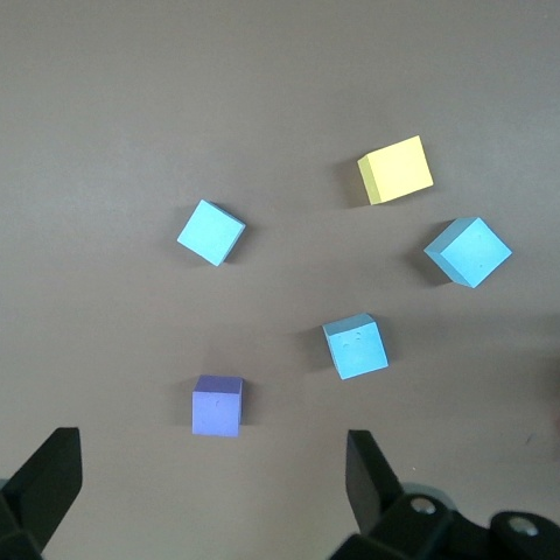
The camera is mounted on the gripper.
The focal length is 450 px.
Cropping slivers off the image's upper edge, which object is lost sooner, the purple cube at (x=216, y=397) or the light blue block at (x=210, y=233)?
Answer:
the light blue block
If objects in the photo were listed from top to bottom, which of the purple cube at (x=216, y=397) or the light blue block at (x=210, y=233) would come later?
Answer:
the purple cube
